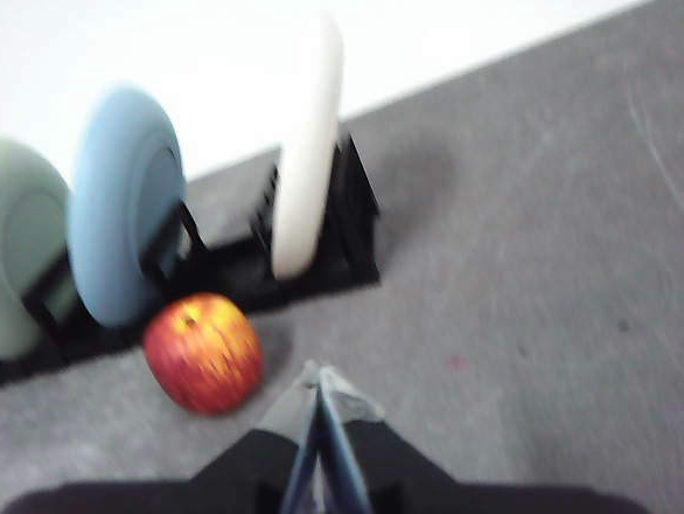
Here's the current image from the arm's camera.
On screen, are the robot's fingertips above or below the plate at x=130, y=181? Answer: Below
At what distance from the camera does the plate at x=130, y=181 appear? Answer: 14.7 inches
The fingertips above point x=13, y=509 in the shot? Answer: Yes
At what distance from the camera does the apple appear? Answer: 12.8 inches
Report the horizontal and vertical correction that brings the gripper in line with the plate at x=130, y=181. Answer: Left by 5.3 inches, then up by 0.0 inches
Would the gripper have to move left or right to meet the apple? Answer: Left
